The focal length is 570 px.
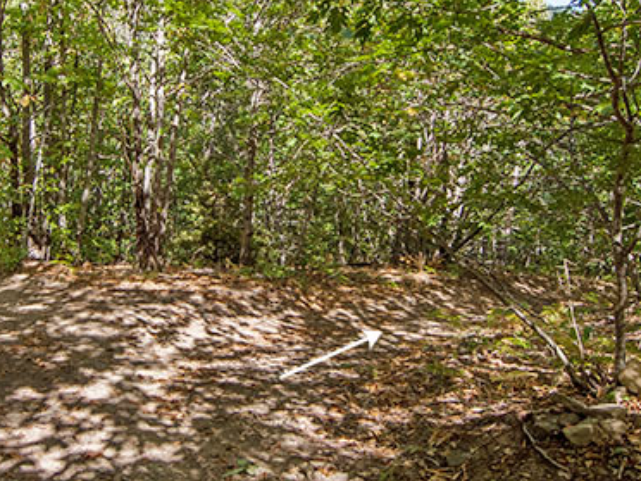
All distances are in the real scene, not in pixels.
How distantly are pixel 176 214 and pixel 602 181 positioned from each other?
19340mm

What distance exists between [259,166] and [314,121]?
646 centimetres

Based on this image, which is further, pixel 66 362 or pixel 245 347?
pixel 245 347

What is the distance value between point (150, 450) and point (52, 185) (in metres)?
8.75

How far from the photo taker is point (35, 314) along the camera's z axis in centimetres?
725

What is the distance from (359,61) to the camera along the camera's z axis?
5.42 metres

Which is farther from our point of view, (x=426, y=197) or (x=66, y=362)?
(x=426, y=197)

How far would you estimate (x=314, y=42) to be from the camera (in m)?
8.96

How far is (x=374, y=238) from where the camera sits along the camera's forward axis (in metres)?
18.2

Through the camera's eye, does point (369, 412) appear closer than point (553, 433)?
No

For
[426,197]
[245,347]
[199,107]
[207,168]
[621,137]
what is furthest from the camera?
[207,168]

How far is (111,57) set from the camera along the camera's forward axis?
32.5 feet

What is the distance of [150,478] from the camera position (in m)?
4.04

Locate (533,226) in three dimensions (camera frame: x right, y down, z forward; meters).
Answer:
(1.94, -0.16, 5.60)

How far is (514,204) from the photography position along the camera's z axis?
440cm

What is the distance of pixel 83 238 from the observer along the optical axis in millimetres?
13199

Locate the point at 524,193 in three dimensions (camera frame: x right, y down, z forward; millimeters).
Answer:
(1511, -376, 4515)

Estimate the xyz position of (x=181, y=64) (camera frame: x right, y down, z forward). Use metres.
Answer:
(-2.84, -3.57, 10.97)

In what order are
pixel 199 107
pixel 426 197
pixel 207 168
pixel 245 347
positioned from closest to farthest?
pixel 245 347
pixel 426 197
pixel 199 107
pixel 207 168

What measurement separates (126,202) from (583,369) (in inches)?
728

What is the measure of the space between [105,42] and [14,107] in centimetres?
300

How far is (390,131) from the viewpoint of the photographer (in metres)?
9.48

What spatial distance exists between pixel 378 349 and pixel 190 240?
12.4 metres
